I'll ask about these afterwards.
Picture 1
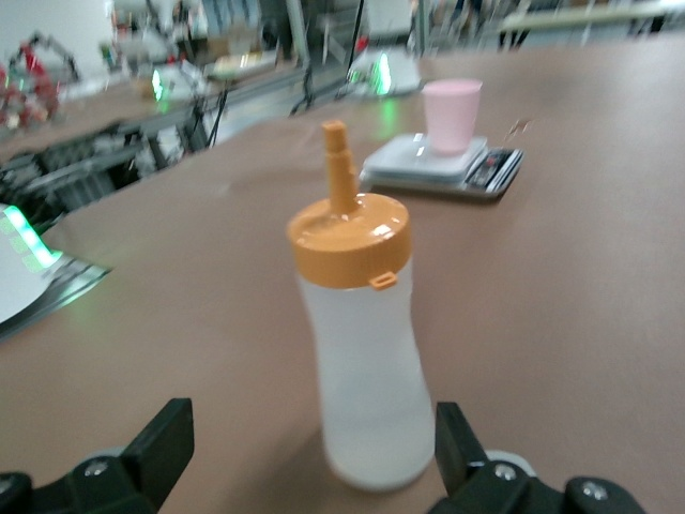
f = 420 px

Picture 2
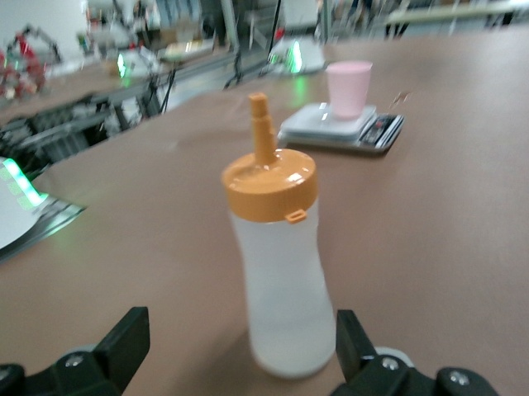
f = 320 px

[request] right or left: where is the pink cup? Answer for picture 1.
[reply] right
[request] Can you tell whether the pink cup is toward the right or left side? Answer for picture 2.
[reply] right
